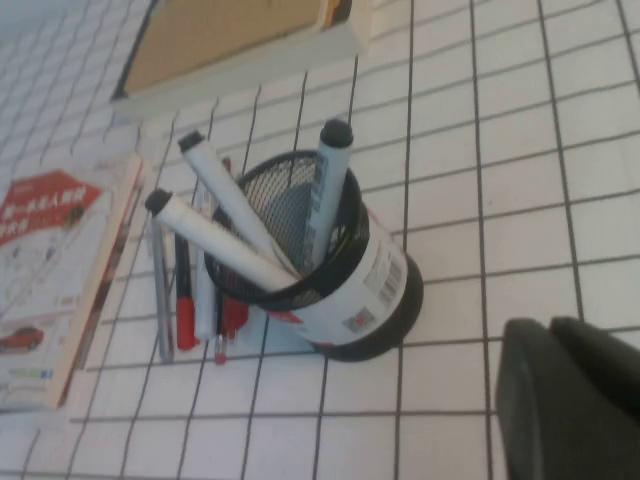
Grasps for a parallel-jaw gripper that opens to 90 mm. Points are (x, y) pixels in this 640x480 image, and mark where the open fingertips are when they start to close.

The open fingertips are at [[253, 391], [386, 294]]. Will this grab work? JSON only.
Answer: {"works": false, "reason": "slips"}

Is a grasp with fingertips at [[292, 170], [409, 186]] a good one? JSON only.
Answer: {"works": true}

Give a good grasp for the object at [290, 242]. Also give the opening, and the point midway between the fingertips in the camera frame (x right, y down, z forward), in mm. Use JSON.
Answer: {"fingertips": [[187, 274], [251, 141]], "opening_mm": 83, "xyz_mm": [-48, -22, 316]}

